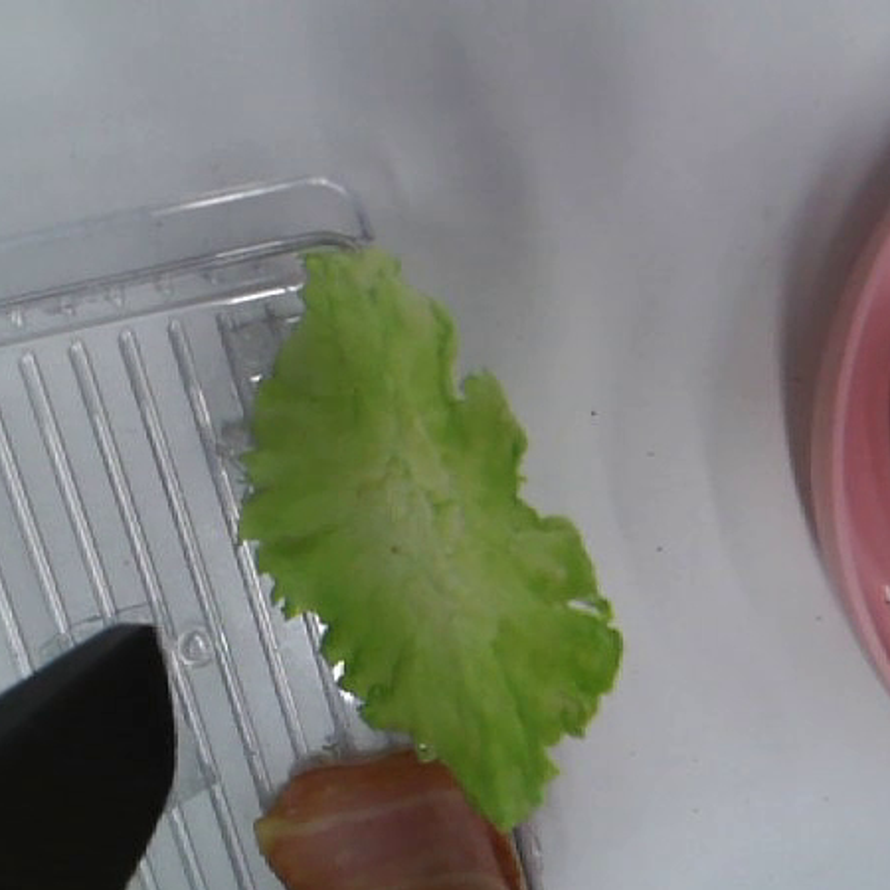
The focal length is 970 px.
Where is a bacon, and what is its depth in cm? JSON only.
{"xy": [376, 841], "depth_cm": 24.5}
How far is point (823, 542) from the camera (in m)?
0.24
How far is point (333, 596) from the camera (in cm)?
22.9
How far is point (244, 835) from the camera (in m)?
0.25
